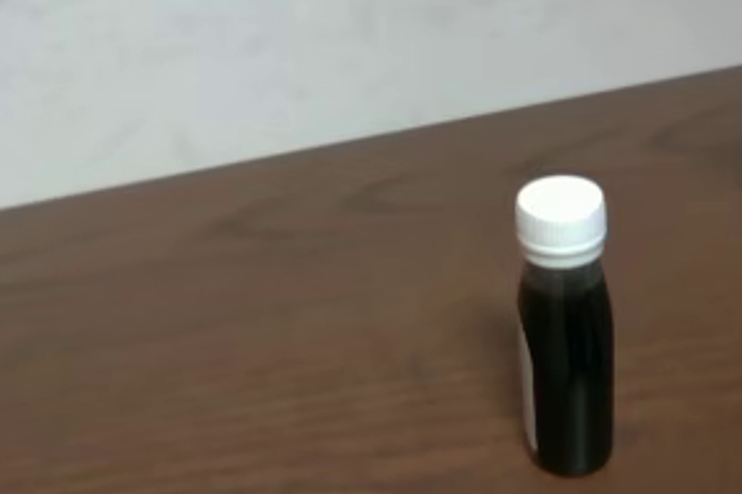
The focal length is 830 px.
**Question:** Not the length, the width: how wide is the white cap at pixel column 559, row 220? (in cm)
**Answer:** about 3.0 cm

